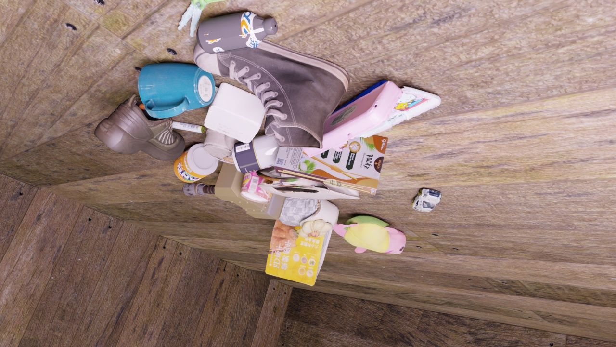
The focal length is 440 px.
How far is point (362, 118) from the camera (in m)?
0.641
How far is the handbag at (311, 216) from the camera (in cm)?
122.1
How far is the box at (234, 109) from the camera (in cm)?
81.1
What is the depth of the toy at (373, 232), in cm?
126.4
